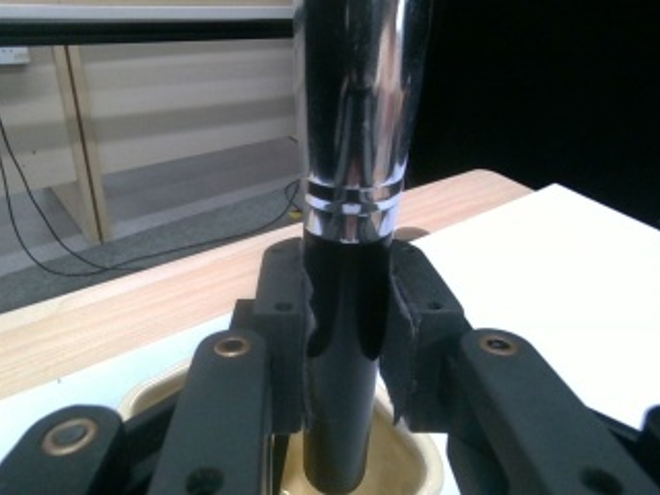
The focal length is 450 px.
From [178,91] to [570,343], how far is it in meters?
1.283

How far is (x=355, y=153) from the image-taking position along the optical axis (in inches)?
2.82

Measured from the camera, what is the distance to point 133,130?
128.4 centimetres

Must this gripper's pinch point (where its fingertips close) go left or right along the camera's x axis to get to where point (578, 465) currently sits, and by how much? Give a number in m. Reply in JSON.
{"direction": "right", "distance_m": 0.026}

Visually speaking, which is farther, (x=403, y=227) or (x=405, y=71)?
(x=403, y=227)

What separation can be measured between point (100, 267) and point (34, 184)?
311 mm

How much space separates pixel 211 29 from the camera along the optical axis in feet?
2.981

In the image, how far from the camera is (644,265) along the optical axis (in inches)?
18.31

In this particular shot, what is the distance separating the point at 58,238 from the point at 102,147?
34.7cm

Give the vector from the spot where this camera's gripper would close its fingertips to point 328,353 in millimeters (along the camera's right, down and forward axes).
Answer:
(-2, 14, -24)

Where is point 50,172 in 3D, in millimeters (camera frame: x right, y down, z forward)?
(-762, -205, 1161)

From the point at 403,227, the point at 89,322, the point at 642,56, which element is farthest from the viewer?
the point at 642,56

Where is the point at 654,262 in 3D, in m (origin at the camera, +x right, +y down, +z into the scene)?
(0.325, 0.016, 0.470)

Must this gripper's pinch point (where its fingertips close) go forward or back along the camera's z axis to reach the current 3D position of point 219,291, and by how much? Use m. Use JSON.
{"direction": "forward", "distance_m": 0.253}

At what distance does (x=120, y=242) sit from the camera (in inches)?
56.84

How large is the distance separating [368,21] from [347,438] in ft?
0.274

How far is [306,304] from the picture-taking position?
0.088 meters

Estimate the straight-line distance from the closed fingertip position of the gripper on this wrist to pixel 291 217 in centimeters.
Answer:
163.0

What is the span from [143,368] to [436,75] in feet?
4.277

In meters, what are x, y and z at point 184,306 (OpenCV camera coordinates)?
(-0.116, 0.047, 0.347)

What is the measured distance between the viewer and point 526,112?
3.776 feet

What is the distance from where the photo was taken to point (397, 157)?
7.5cm

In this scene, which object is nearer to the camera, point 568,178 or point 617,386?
point 617,386

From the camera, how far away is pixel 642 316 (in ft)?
1.294

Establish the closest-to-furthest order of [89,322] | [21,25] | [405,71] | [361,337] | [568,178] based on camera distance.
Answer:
[405,71]
[361,337]
[89,322]
[21,25]
[568,178]

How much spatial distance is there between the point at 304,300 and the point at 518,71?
124.2 cm

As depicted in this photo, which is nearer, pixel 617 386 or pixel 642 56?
pixel 617 386
